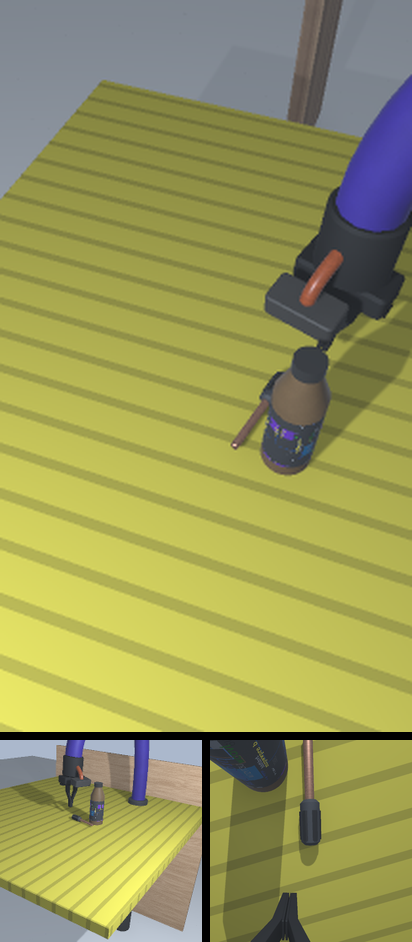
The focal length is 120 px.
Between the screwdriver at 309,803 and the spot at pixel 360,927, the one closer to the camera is the screwdriver at 309,803.
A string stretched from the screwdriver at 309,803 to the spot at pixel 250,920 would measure 14.3 centimeters.
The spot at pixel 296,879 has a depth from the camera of 13.4 centimeters.
